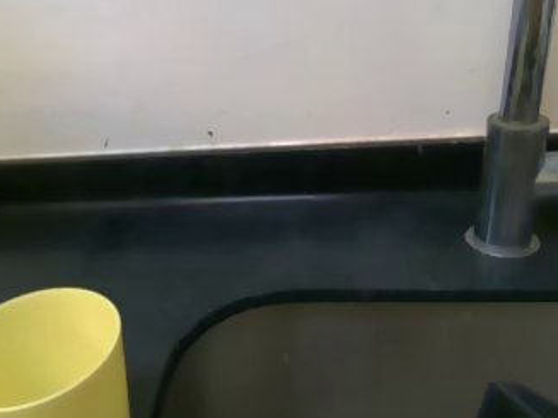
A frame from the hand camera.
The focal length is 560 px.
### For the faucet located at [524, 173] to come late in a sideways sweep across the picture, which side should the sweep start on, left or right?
left

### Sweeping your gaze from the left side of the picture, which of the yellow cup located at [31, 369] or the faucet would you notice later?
the faucet

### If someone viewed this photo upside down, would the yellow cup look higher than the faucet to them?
yes

